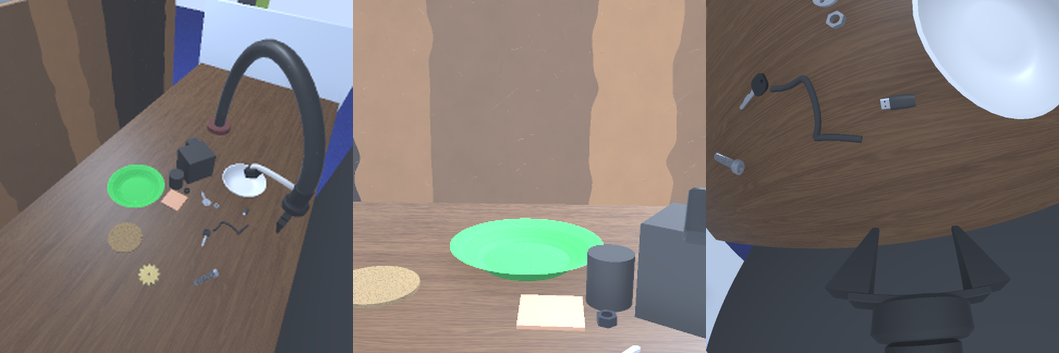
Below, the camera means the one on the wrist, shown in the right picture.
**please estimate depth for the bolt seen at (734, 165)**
Approx. 6.4 in

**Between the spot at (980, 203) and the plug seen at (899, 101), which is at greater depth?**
The spot at (980, 203)

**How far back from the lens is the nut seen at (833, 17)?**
Approx. 3.5 in

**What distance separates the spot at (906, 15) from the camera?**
Approx. 3.4 in

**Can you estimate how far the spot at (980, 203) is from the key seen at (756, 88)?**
Approx. 10.2 in

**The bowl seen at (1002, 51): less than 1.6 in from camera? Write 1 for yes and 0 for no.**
0

